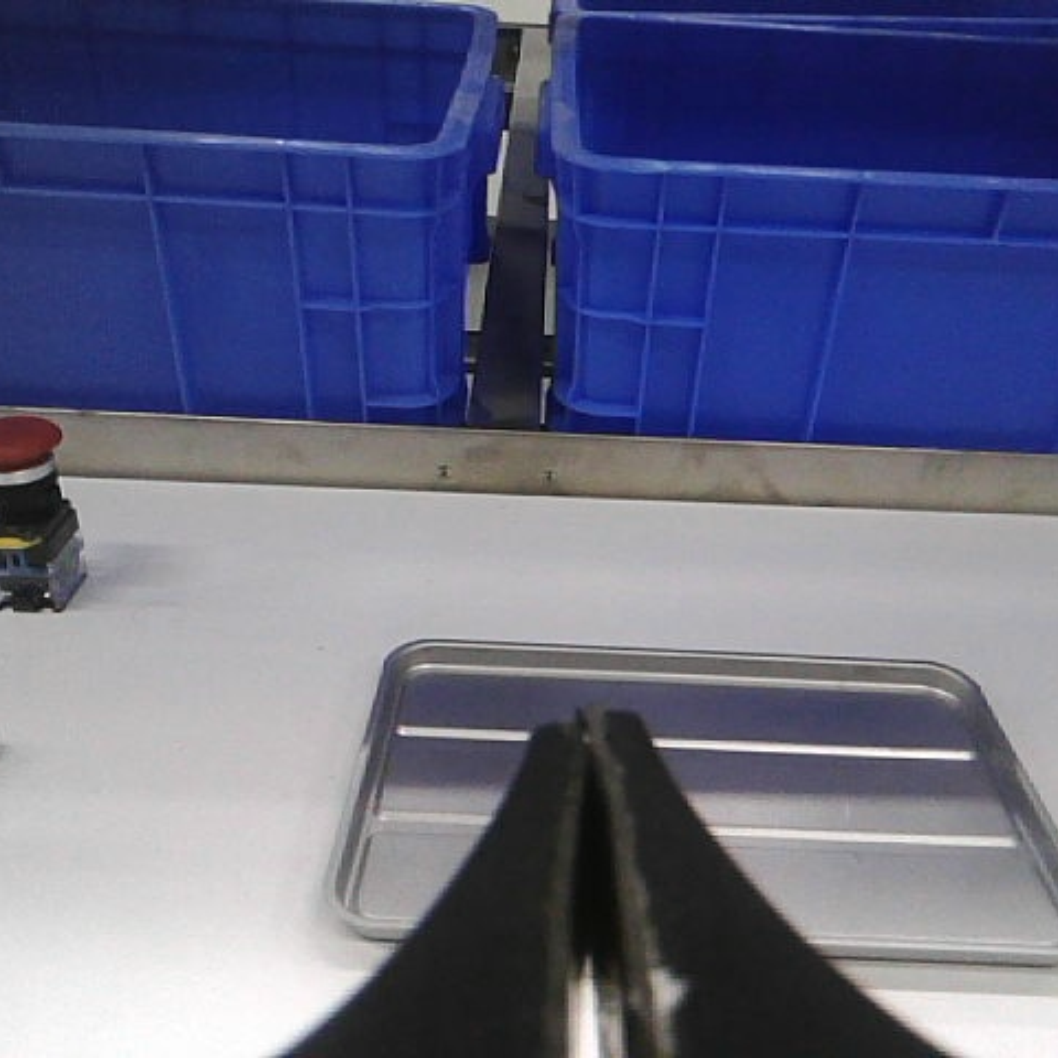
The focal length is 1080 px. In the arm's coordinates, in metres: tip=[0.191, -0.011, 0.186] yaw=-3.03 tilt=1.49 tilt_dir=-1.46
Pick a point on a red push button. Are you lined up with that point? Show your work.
Red push button: pixel (23, 514)
Spot straight below the gripper: below the image
Offset right in the image ≈ -0.228 m
Offset up in the image ≈ 0.309 m
Image right, in the arm's axes = (cos(yaw), sin(yaw)) = (cos(-3.03), sin(-3.03)) = (-0.994, -0.111)
Image up, in the arm's axes = (-sin(yaw), cos(yaw)) = (0.111, -0.994)
Move = offset right · image right + offset up · image up = -0.228 · (-0.994, -0.111) + 0.309 · (0.111, -0.994) = (0.261, -0.282) m
New position = tip + move = (0.191, -0.011) + (0.261, -0.282) = (0.452, -0.293) m
Distance to move = √(0.261² + (-0.282)²) = 0.384 m
Lined up (within 0.02 m)? 0.384 ≥ 0.02, so no
